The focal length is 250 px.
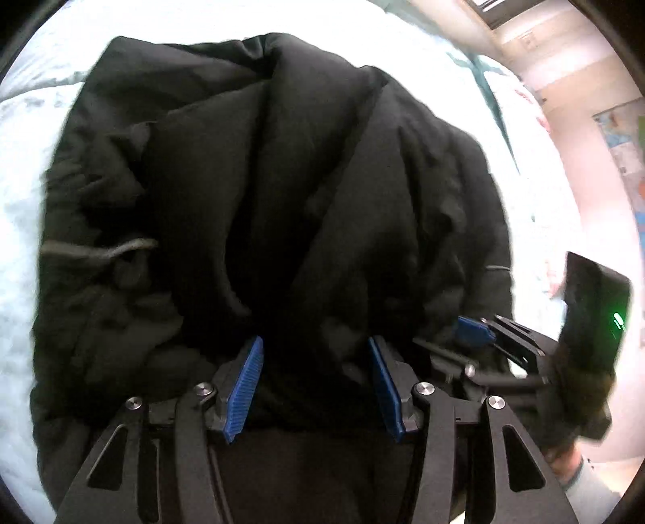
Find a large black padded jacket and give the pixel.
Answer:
[306,194]

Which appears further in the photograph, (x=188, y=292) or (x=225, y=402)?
(x=188, y=292)

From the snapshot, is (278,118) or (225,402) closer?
(225,402)

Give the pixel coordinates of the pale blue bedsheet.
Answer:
(20, 169)

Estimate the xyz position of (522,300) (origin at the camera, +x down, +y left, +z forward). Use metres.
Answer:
(0.046, -0.405, 0.369)

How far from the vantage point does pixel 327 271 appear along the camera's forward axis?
96 millimetres

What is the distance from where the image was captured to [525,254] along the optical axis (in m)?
0.409

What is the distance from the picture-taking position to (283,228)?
0.328 feet

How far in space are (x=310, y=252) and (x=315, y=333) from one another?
0.108 ft

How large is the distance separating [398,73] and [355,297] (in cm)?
39.5

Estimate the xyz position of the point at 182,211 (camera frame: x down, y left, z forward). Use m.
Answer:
(-0.025, 0.052, 0.085)

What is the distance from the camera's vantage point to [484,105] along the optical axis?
48.9cm

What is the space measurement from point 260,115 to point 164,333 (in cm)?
10.8

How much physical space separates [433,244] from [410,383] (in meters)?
0.076

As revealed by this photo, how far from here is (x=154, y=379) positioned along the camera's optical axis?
9.0cm

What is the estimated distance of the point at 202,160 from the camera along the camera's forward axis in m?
0.082

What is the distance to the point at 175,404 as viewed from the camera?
61 millimetres

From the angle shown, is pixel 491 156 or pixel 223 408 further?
pixel 491 156

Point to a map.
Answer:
[621, 137]

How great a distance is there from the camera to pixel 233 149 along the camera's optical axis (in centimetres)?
8.8
